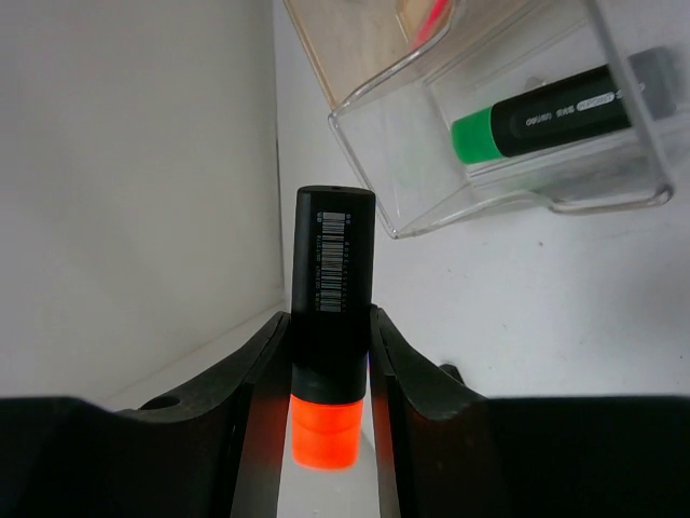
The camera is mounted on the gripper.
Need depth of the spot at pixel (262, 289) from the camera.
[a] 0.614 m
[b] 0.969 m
b
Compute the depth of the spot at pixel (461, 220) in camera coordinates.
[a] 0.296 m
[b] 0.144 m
a
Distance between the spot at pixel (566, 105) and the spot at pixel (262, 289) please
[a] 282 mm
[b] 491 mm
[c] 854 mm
c
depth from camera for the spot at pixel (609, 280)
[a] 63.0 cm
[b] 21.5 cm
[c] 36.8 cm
b
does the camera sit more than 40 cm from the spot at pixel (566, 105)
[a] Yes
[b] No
b
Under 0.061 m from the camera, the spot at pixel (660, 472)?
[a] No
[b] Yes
b
